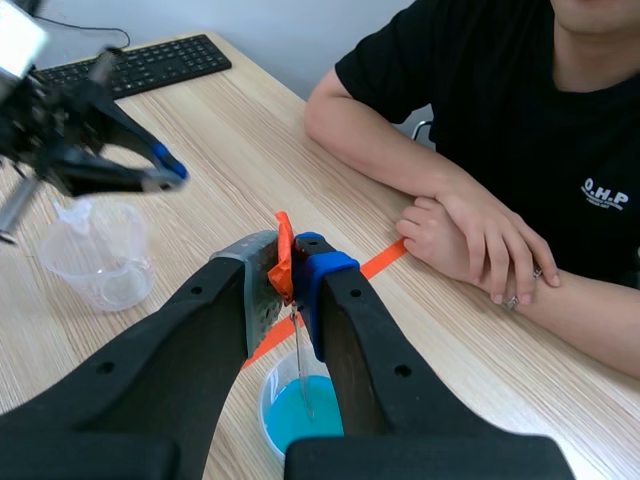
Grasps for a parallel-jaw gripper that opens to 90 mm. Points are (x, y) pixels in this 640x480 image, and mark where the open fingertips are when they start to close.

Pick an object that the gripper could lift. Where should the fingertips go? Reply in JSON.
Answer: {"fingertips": [[118, 262], [175, 241]]}

